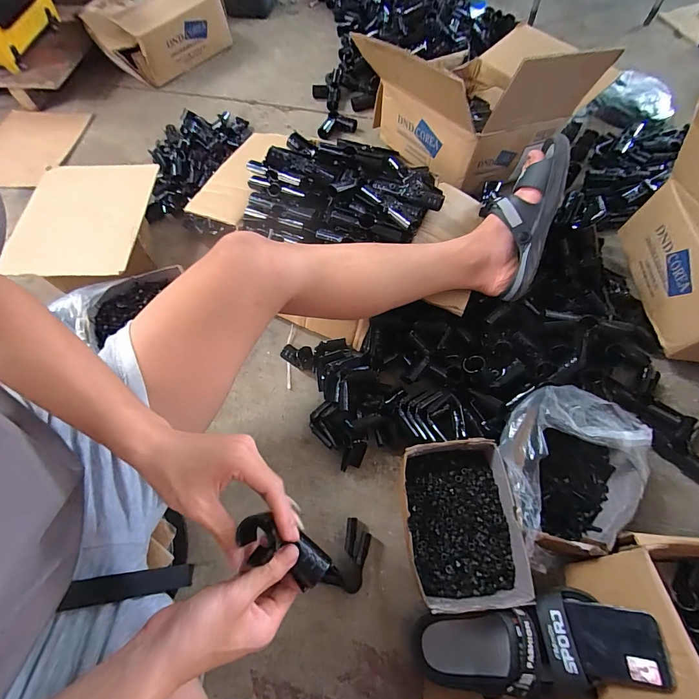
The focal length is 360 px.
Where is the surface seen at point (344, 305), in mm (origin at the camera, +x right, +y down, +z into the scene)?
(-8, -66, 535)

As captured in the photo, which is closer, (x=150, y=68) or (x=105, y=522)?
(x=105, y=522)

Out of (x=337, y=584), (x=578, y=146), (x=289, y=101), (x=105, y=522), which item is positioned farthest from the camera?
(x=289, y=101)

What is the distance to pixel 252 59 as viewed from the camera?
1.132 meters

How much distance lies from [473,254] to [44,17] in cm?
156.5

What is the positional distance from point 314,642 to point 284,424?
32.8 centimetres

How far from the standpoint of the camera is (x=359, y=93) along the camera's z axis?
1025mm

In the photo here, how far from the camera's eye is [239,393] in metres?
0.687

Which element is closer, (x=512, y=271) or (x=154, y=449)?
(x=154, y=449)

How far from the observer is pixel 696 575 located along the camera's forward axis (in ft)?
1.601

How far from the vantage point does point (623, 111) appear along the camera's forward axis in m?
0.942

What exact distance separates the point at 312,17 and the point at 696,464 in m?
1.690

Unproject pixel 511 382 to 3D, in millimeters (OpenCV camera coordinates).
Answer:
(263, 53, 581)

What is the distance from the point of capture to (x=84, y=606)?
33.7 centimetres

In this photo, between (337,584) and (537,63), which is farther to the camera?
(537,63)

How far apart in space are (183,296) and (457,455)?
1.569 ft

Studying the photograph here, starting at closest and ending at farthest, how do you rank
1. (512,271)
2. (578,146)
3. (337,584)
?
(337,584) → (512,271) → (578,146)

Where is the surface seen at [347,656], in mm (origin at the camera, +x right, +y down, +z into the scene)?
(-3, 441, 516)

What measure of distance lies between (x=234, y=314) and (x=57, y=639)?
353 mm

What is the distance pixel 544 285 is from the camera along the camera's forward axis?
2.108 feet

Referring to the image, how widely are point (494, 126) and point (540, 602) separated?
786 mm

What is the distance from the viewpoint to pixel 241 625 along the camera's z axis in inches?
11.58

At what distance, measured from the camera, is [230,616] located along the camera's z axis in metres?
0.291
